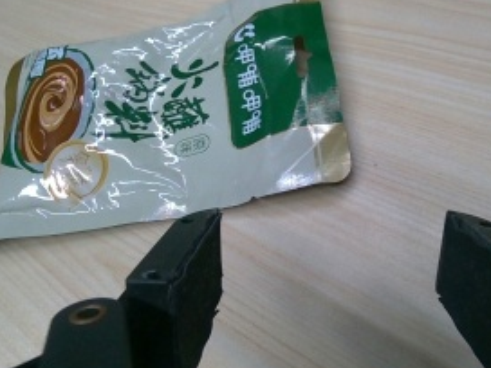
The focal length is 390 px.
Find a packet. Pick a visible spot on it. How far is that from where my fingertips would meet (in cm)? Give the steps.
Where the fingertips would meet: pixel (322, 237), depth ≈ 11.2 cm
Packet: pixel (172, 118), depth ≈ 17.9 cm
Forward = object depth − fingertip depth = 17.9 − 11.2 = 6.7 cm
Right of the fingertips ≈ -6.3 cm
Down from the fingertips ≈ -5.0 cm
Distance = √(forward² + right² + down²) = √(6.7² + (-6.3)² + (-5.0)²) = 10.5 cm
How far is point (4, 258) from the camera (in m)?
0.179
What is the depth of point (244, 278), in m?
0.149
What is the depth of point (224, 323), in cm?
14.3
